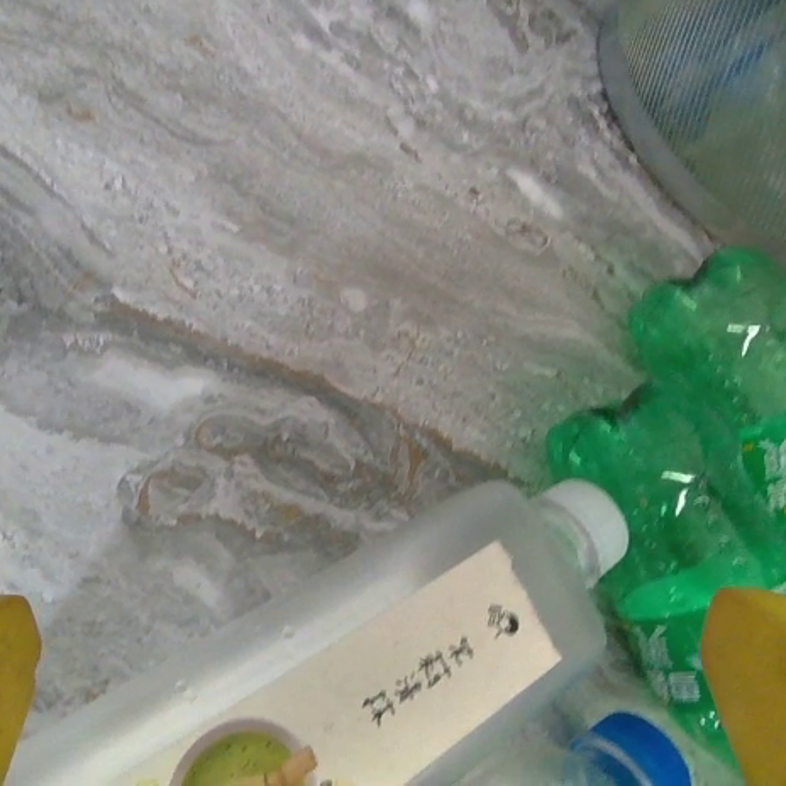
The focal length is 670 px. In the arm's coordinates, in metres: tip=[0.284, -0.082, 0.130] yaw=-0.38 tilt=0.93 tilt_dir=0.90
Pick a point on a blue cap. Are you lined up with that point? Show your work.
Blue cap: at (622, 744)
Going straight down, the gripper lands at: (264, 649)
Gap right in the image ~ 0.113 m
Gap up in the image ~ -0.023 m
Image right, in the arm's axes = (cos(yaw), sin(yaw)) = (cos(-0.38), sin(-0.38)) = (0.929, -0.371)
Image up, in the arm's axes = (-sin(yaw), cos(yaw)) = (0.371, 0.929)
Move = gap right * image right + gap up * image up = 0.113 * (0.929, -0.371) + (-0.023) * (0.371, 0.929) = (0.096, -0.063) m
Target = tip + move = (0.284, -0.082) + (0.096, -0.063) = (0.380, -0.145) m
Length of the move = sqrt(0.096**2 + (-0.063)**2) = 0.115 m
Lined up (within 0.02 m)? 0.115 >= 0.02, so no
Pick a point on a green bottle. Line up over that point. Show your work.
Green bottle: at (637, 448)
Going straight down, the gripper lands at: (264, 649)
Gap right in the image ~ 0.117 m
Gap up in the image ~ 0.062 m
Image right, in the arm's axes = (cos(yaw), sin(yaw)) = (cos(-0.38), sin(-0.38)) = (0.929, -0.371)
Image up, in the arm's axes = (-sin(yaw), cos(yaw)) = (0.371, 0.929)
Move = gap right * image right + gap up * image up = 0.117 * (0.929, -0.371) + 0.062 * (0.371, 0.929) = (0.132, 0.014) m
Target = tip + move = (0.284, -0.082) + (0.132, 0.014) = (0.416, -0.068) m
Length of the move = sqrt(0.132**2 + 0.014**2) = 0.133 m
Lined up already (within 0.02 m)? 0.133 >= 0.02, so no
